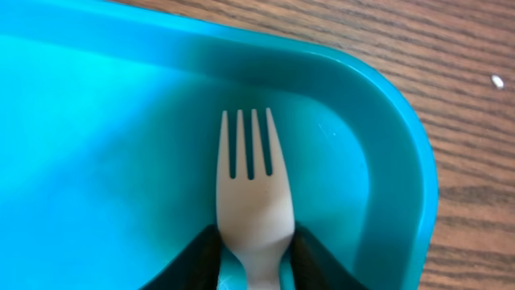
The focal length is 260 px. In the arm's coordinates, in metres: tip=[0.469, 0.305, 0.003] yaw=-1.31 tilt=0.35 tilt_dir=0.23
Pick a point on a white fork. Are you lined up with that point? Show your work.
White fork: at (254, 205)
Going straight down, the gripper lands at: (254, 239)
Gap right in the picture ~ 0.000 m
Gap up in the picture ~ 0.016 m
Picture right, in the arm's axes = (cos(yaw), sin(yaw)) = (cos(-1.31), sin(-1.31)) = (0.258, -0.966)
Picture up, in the arm's axes = (-sin(yaw), cos(yaw)) = (0.966, 0.258)
Move = gap right * picture right + gap up * picture up = 0.000 * (0.258, -0.966) + 0.016 * (0.966, 0.258) = (0.015, 0.004) m
Goal = tip + move = (0.469, 0.305) + (0.015, 0.004) = (0.484, 0.309) m
Distance to move = sqrt(0.015**2 + 0.004**2) = 0.016 m
Lined up (within 0.02 m)? 0.016 < 0.02, so yes
